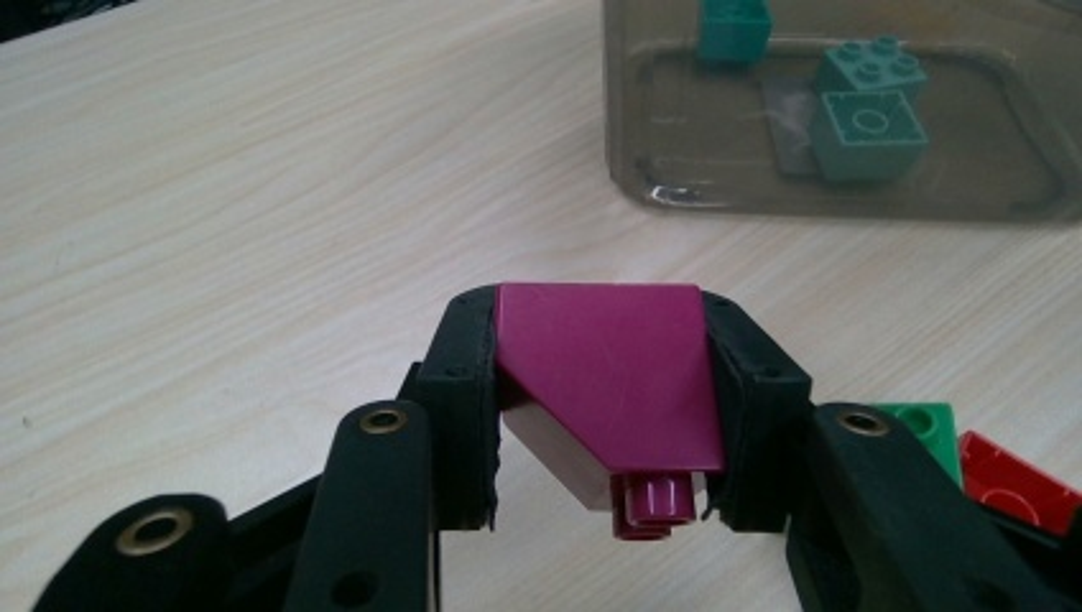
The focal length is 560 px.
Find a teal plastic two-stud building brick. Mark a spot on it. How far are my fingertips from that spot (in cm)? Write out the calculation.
Where the fingertips would meet: pixel (588, 343), depth ~ 11.4 cm
Teal plastic two-stud building brick: pixel (731, 31), depth ~ 26.1 cm
Ahead = object depth - fingertip depth = 26.1 - 11.4 = 14.7 cm
Right of the fingertips ~ 8.0 cm
Down from the fingertips ~ -13.8 cm
Distance = sqrt(ahead**2 + right**2 + down**2) = sqrt(14.7**2 + 8.0**2 + (-13.8)**2) = 21.7 cm
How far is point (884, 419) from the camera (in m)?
0.071
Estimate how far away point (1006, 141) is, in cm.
24.1
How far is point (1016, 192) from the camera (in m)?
0.223
